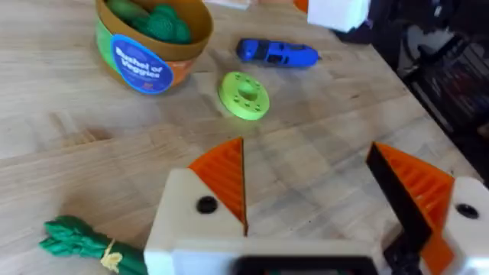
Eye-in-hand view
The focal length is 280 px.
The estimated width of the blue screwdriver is 4.5 cm.
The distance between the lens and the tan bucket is 32.0 cm.
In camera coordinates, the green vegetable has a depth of 23.5 cm.
